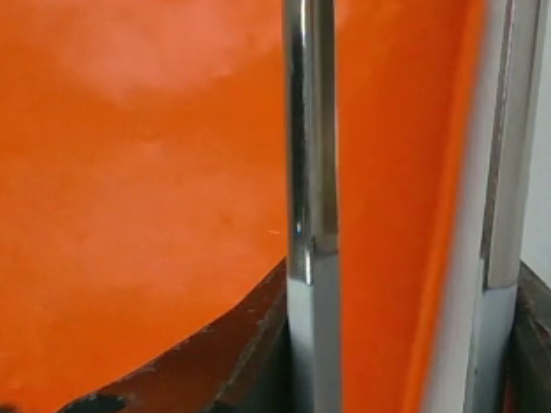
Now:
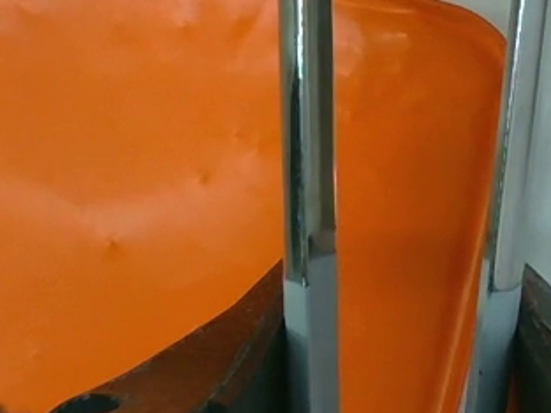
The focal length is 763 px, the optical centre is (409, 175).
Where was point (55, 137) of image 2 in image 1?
[108, 57]
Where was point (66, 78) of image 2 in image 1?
[118, 6]
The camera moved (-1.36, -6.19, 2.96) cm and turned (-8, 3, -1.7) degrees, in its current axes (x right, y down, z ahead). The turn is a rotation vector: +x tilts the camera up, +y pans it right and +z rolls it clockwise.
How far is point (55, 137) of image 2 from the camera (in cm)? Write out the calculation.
Match in image 1: (108, 57)
Lens distortion: small
Without the rotation = (108, 57) rotated by (8, -3, 1.7) degrees = (55, -69)
Parallax in y = -69 - 137 = -206 px
Pixels from centre = -69 - 175 = -244 px
Depth = (focal length · move down - pixels from centre · move ahead) / parallax = (763 · (-6.19) - (-244) · 2.96) / (-206) = (-4722.97 - (-722.24)) / (-206) = -4000.73 / (-206) = 19.4 cm
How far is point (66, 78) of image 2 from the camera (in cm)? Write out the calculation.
Match in image 1: (118, 6)
Lens distortion: small
Without the rotation = (118, 6) rotated by (8, -3, 1.7) degrees = (64, -125)
Parallax in y = -125 - 78 = -203 px
Pixels from centre = -125 - 175 = -300 px
Depth = (focal length · move down - pixels from centre · move ahead) / parallax = (763 · (-6.19) - (-300) · 2.96) / (-203) = (-4722.97 - (-888)) / (-203) = -3834.97 / (-203) = 18.9 cm
